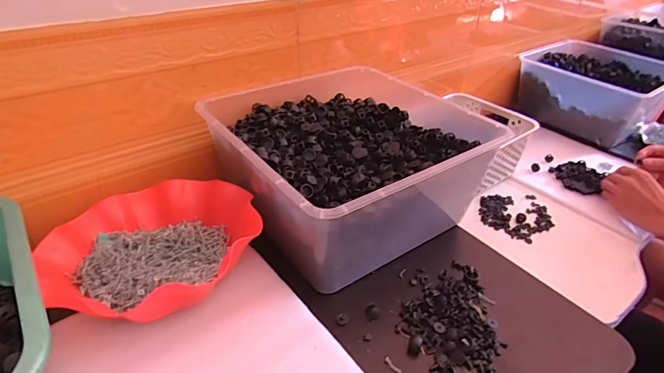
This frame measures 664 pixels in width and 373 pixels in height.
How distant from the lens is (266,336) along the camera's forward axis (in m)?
0.414

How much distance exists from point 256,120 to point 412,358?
0.357m

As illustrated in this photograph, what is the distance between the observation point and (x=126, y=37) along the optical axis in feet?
1.586

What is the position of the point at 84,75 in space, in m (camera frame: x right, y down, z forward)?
(-0.279, -0.125, 0.471)

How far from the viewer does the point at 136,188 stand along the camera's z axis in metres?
0.567

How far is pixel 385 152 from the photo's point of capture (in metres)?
0.585

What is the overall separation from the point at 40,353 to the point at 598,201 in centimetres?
90.0

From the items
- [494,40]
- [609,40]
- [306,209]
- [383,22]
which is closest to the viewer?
[306,209]

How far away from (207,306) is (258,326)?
0.203 feet

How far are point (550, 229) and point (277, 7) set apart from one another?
598mm

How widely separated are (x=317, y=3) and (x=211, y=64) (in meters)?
0.181

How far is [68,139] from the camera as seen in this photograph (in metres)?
0.485

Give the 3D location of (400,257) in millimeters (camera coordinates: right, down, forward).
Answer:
(86, 89, 523)

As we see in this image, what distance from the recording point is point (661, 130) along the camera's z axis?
105.0 centimetres

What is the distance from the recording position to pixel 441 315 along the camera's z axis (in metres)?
0.444

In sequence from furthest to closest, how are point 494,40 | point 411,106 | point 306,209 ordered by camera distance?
1. point 494,40
2. point 411,106
3. point 306,209

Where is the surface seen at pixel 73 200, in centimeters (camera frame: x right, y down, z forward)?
(-31.8, 1.7, 51.4)

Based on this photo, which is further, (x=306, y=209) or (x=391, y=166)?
(x=391, y=166)

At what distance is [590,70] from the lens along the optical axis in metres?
1.170

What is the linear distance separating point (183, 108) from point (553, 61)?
1.045 m

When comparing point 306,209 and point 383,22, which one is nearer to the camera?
point 306,209

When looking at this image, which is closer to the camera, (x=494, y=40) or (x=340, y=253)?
(x=340, y=253)

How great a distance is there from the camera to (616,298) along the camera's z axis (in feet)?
2.061
